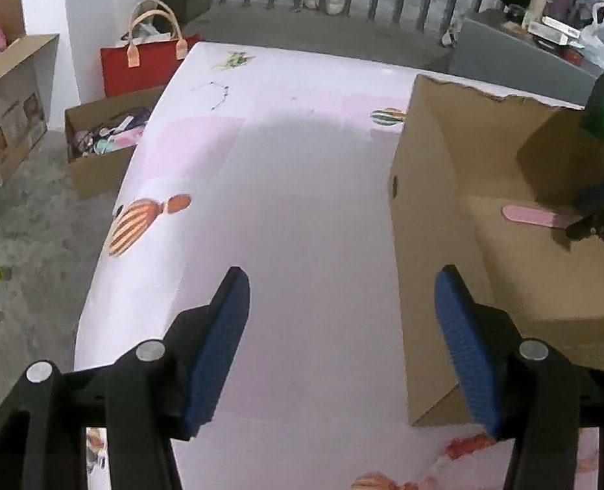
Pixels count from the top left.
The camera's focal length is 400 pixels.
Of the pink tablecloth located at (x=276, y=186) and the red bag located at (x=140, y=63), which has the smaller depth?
pink tablecloth
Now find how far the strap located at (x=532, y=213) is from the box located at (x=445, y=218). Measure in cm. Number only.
19.6
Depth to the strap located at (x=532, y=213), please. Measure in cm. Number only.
32.4
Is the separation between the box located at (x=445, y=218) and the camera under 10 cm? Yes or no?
no
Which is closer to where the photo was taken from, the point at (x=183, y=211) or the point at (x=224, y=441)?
point at (x=224, y=441)
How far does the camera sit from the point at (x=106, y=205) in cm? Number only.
92.2
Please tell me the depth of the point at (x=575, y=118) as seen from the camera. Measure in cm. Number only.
26.5
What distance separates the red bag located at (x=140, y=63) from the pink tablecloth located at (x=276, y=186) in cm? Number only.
94.4
